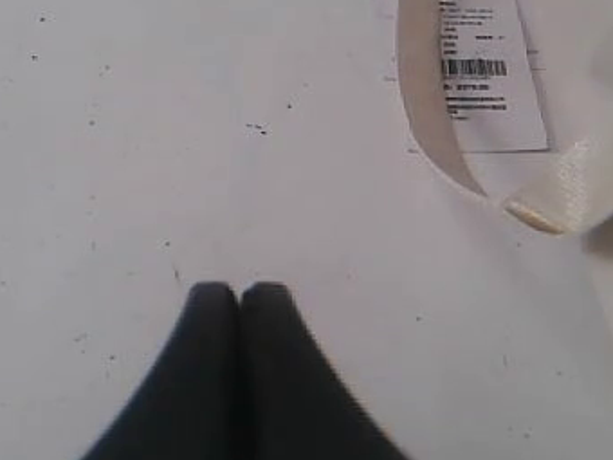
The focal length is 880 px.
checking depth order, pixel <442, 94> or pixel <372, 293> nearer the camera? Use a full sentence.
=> Depth-wise, of pixel <442, 94> and pixel <372, 293>, the nearer is pixel <372, 293>.
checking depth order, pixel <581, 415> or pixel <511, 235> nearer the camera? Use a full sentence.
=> Depth-wise, of pixel <581, 415> and pixel <511, 235>, the nearer is pixel <581, 415>.
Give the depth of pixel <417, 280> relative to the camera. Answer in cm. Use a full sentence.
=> From the viewpoint of this photo, pixel <417, 280> is 26.0 centimeters away.
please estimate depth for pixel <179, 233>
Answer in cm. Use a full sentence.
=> Pixel <179, 233> has a depth from the camera of 27.2 centimeters.
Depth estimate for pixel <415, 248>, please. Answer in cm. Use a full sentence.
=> Pixel <415, 248> lies at roughly 26.8 centimeters from the camera.
